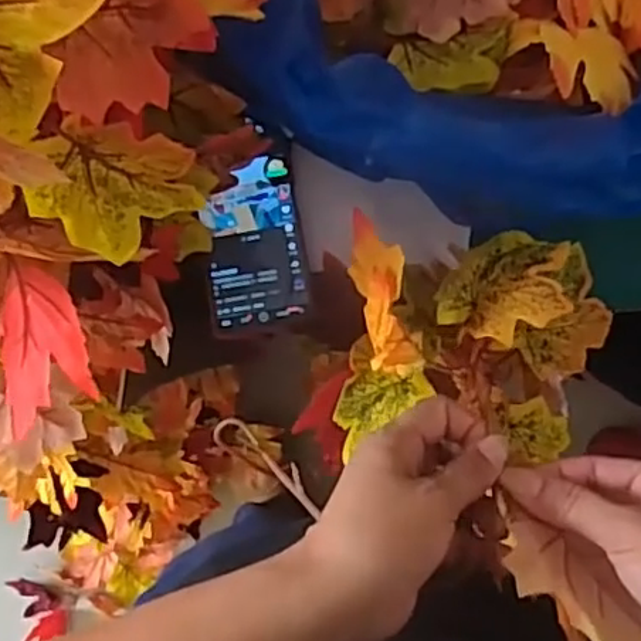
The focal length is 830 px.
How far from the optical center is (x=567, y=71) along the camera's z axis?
50.1 cm

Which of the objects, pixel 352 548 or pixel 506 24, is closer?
pixel 352 548

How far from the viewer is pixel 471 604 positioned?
1.271 ft

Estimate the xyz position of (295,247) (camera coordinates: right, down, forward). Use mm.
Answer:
(-19, -56, 631)

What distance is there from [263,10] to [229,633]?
0.965ft

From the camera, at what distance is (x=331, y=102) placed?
0.434m

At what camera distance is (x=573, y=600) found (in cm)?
37.5

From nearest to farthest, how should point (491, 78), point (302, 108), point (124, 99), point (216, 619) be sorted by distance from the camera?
point (216, 619) < point (124, 99) < point (302, 108) < point (491, 78)

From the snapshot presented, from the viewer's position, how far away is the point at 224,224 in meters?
0.629

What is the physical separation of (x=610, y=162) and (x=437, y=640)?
0.263m

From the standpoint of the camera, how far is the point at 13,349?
0.461 meters

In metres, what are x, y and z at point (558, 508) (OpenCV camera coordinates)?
(0.109, 0.086, 0.394)

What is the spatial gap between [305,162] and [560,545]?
0.348 meters

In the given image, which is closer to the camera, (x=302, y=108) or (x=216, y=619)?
(x=216, y=619)

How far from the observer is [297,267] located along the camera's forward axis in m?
0.630

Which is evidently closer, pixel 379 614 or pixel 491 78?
pixel 379 614

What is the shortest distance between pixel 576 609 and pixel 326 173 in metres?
0.371

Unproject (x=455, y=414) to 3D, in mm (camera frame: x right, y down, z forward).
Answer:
(68, 47, 427)

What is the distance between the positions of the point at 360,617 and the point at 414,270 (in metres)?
0.296

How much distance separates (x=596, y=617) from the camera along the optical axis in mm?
380

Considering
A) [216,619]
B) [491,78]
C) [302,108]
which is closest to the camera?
[216,619]

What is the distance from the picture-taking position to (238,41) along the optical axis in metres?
0.456

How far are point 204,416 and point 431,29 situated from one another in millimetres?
684
